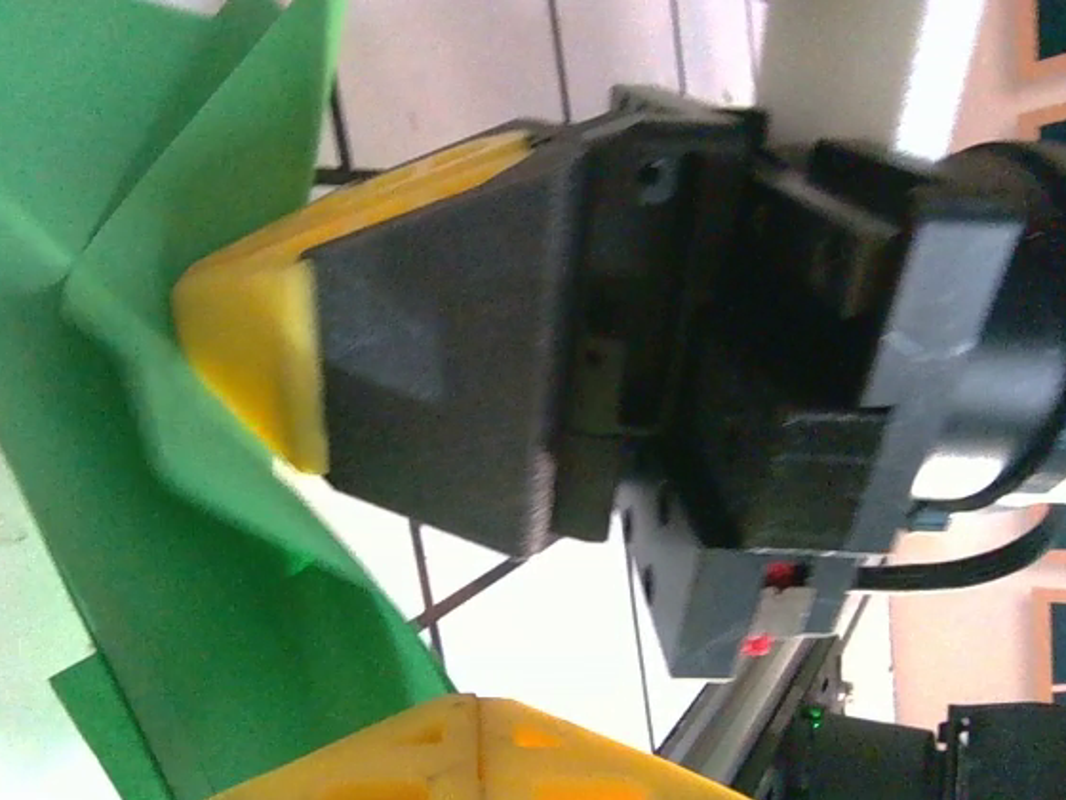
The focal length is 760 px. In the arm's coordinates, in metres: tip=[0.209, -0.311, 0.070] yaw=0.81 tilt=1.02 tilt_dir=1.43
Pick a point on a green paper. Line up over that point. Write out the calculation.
Green paper: at (50, 122)
Spot straight below the gripper: (203, 674)
Error right in the picture ≈ -0.027 m
Error up in the picture ≈ 0.086 m
Picture right, in the arm's axes = (cos(yaw), sin(yaw)) = (cos(0.81), sin(0.81)) = (0.689, 0.724)
Picture up, in the arm's axes = (-sin(yaw), cos(yaw)) = (-0.724, 0.689)
Move = error right * picture right + error up * picture up = -0.027 * (0.689, 0.724) + 0.086 * (-0.724, 0.689) = (-0.081, 0.040) m
Target = tip + move = (0.209, -0.311) + (-0.081, 0.040) = (0.128, -0.271) m
Length of the move = sqrt((-0.081)^2 + 0.040^2) = 0.090 m
Already lined up (within 0.02 m)? 0.090 >= 0.02, so no
